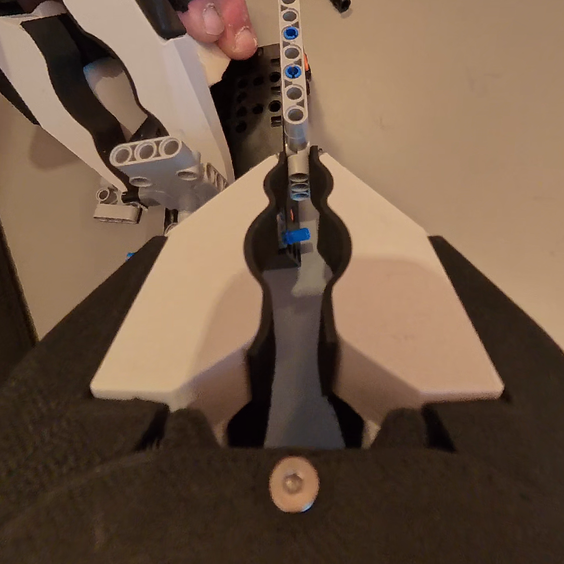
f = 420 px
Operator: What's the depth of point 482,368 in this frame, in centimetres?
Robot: About 7 cm.
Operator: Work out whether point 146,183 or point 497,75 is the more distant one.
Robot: Point 497,75.
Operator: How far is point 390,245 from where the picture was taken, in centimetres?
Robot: About 9 cm.
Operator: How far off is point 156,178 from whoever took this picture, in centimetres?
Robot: About 13 cm.
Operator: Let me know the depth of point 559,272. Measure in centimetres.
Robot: About 16 cm.
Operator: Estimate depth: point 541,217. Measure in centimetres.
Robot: About 16 cm.
